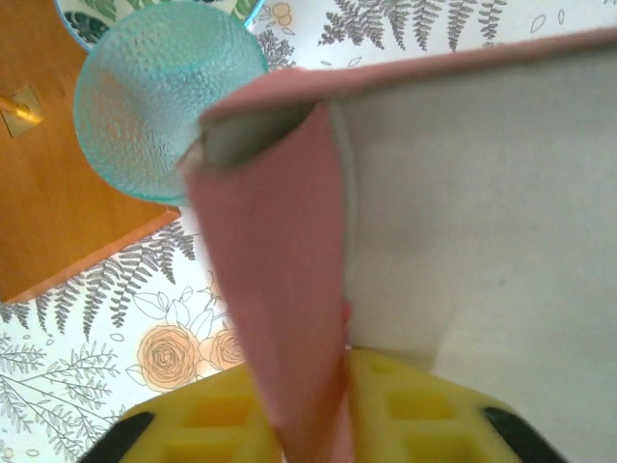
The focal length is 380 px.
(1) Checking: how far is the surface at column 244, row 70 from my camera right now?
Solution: That's 6.8 inches.
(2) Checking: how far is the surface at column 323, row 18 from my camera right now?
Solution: That's 9.3 inches.
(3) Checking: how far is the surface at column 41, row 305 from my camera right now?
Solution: That's 9.5 inches.
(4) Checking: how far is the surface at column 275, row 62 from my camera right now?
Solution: That's 9.4 inches.
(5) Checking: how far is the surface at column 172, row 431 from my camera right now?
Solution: That's 2.3 inches.
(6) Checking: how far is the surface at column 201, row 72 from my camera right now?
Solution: That's 7.2 inches.
